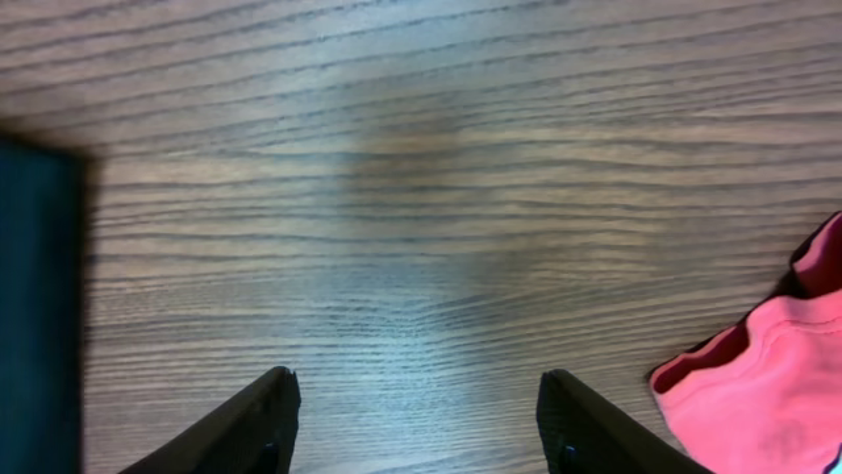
### Operator check: the black garment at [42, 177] left or right of TCP?
left

### Determine the axial distance between the fingertips and the black garment. Answer in cm.
9.0

